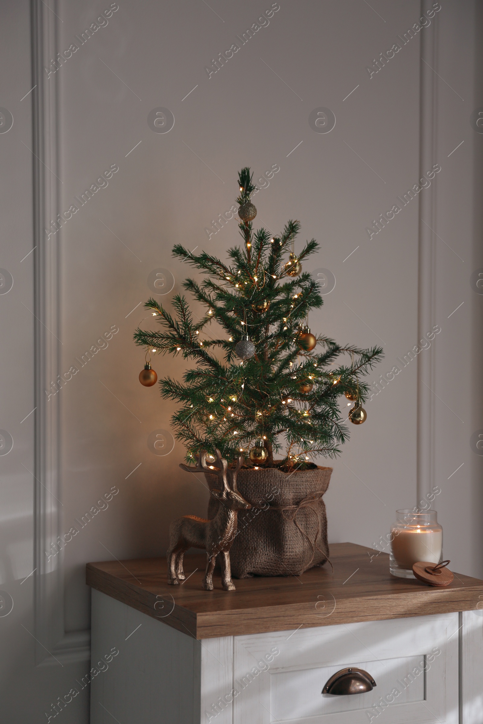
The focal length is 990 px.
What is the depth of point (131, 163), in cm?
194.7
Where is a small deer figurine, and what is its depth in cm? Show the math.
Pixel: (209, 529)
Opposite edges: (178, 583), (226, 461)
Apparent size = sqrt((226 - 178)**2 + (583 - 461)**2) = 131 px
Real size ~ 21.4 cm
Depth = focal length * real size / apparent size = 990 * 21.4 / 131 = 161.7 cm
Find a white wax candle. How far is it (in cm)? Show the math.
Pixel: (416, 546)
Opposite edges: (392, 548), (442, 544)
Apparent size = sqrt((442 - 392)**2 + (548 - 544)**2) = 50 px
Real size ~ 8.6 cm
Depth = focal length * real size / apparent size = 990 * 8.6 / 50 = 170.3 cm
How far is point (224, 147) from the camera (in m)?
2.03
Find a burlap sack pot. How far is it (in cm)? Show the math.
Pixel: (279, 521)
Opposite edges: (260, 575), (296, 471)
Apparent size = sqrt((296 - 260)**2 + (575 - 471)**2) = 110 px
Real size ~ 19.1 cm
Depth = focal length * real size / apparent size = 990 * 19.1 / 110 = 171.9 cm
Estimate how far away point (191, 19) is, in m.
2.01
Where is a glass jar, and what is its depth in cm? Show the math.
Pixel: (414, 541)
Opposite edges: (400, 578), (427, 510)
Apparent size = sqrt((427 - 400)**2 + (578 - 510)**2) = 73 px
Real size ~ 12.6 cm
Depth = focal length * real size / apparent size = 990 * 12.6 / 73 = 170.9 cm
